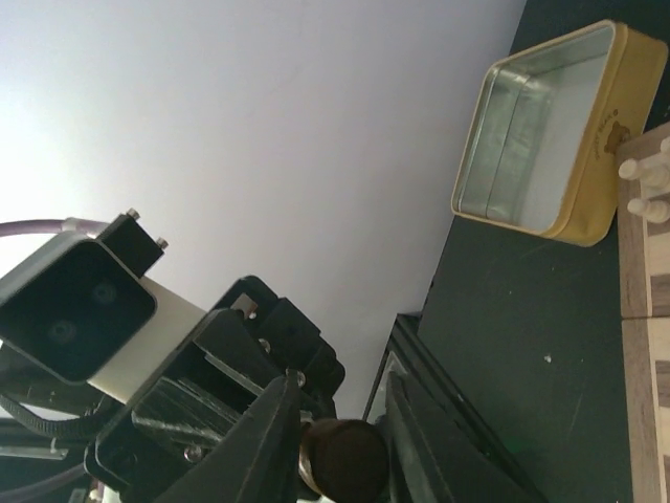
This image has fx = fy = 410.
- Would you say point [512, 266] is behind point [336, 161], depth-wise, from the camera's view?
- No.
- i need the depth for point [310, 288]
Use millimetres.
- 681 millimetres.
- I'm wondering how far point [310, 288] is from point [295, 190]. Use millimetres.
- 165 millimetres.
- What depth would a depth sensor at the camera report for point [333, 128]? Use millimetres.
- 607 millimetres.
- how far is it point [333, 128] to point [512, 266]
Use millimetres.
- 318 millimetres.
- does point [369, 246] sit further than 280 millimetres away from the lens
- Yes.
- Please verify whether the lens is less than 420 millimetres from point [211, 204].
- No.
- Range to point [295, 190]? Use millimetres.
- 625 millimetres.
